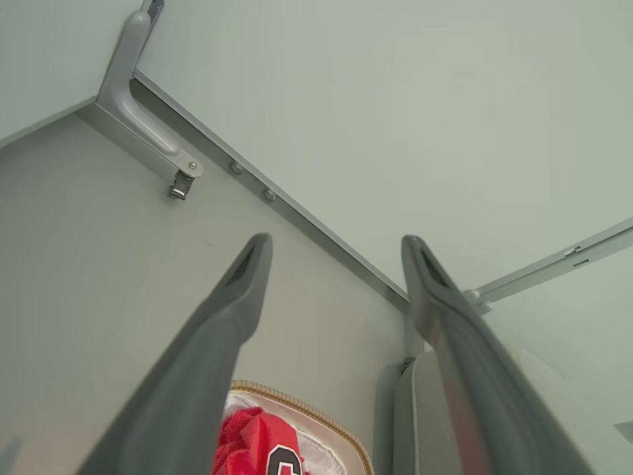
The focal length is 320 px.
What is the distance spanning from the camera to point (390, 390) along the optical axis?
2.465ft

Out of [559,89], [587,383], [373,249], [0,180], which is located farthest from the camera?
[587,383]

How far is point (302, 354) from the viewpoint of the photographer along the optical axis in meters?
0.637

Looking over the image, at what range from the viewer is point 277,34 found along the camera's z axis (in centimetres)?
51.7

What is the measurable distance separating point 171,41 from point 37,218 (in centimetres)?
35.5

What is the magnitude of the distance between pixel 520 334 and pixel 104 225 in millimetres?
1042

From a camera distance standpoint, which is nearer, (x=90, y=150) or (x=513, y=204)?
(x=90, y=150)

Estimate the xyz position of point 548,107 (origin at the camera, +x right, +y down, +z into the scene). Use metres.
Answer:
(0.389, -0.218, 0.517)

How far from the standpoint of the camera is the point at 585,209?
63.1 cm

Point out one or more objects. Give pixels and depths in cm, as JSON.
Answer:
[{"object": "clothing", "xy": [254, 435], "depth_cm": 33.2}]

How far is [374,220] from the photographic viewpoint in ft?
2.417

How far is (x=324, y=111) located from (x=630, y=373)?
1209 mm

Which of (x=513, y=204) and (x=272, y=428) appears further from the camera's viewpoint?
(x=513, y=204)

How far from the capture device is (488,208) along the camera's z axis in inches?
26.34

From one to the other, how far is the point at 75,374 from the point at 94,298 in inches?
3.86

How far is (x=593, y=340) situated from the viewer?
87.6 cm

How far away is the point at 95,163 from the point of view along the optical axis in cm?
53.8

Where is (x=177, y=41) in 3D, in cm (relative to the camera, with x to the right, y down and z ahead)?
(-23.8, -33.7, 54.8)
